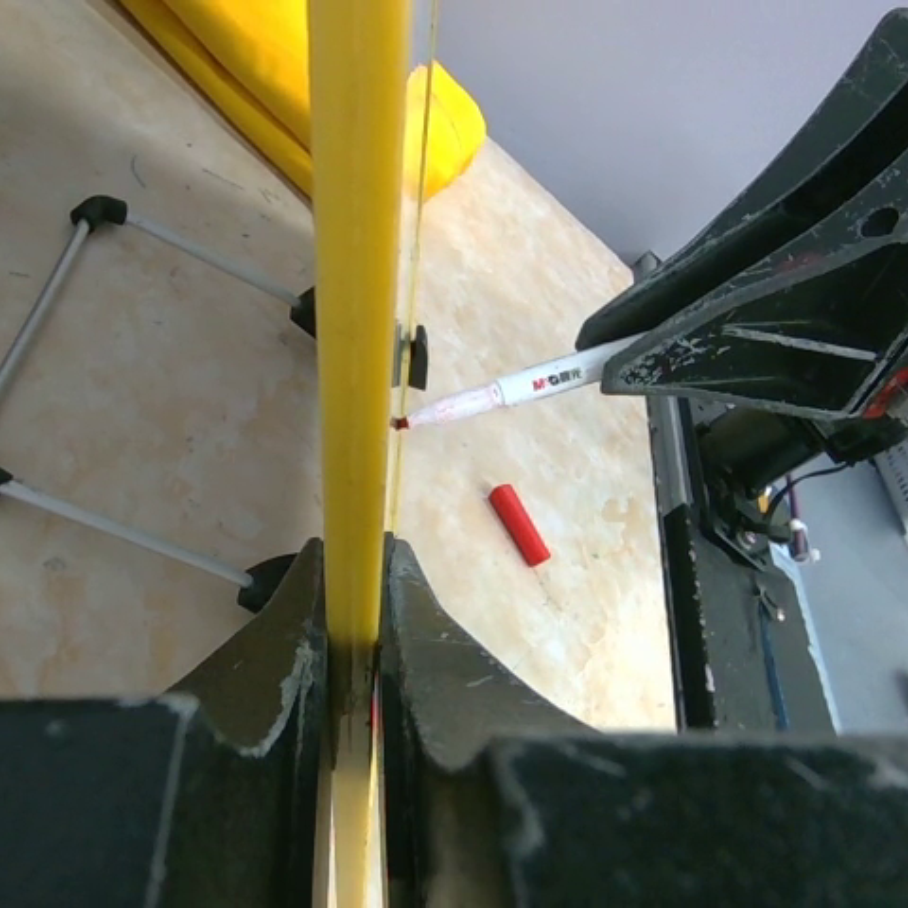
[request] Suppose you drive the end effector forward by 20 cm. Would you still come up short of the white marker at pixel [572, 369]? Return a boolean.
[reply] False
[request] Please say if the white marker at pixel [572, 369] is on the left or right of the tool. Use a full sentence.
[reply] The white marker at pixel [572, 369] is positioned to the gripper's right.
